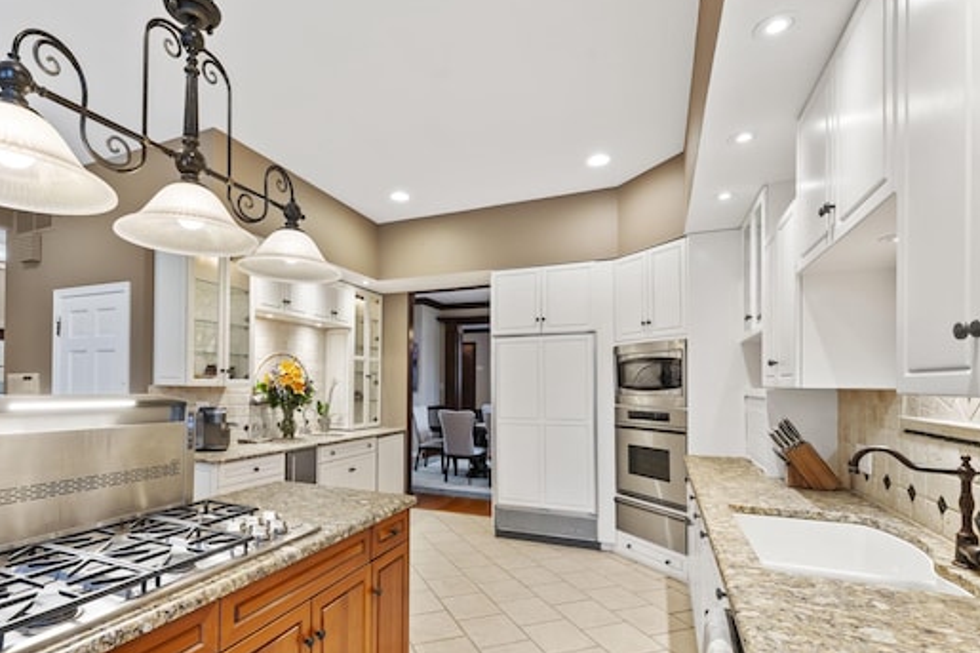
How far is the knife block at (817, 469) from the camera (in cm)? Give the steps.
Opposite edges: (795, 444), (833, 491)
Physical size ≈ 26.6 cm
Size in the image = √((833 - 795)² + (491 - 444)²) = 60 px
Focal length ≈ 500 px
Distance from the camera = focal length × physical size / size in the image = 500 × 26.6 / 60 = 221.7 cm
